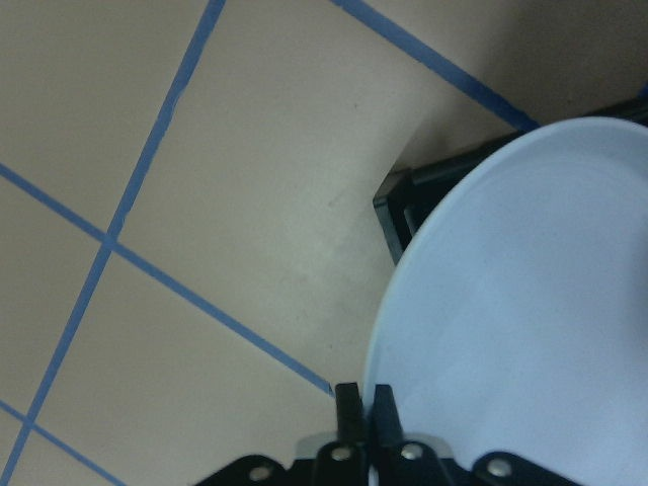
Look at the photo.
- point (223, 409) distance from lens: 0.417 metres.
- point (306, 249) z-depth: 0.358 metres.
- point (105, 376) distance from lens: 0.432 metres.
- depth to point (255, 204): 0.358 metres.
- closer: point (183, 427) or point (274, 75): Point (274, 75).
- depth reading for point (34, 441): 0.474 metres.
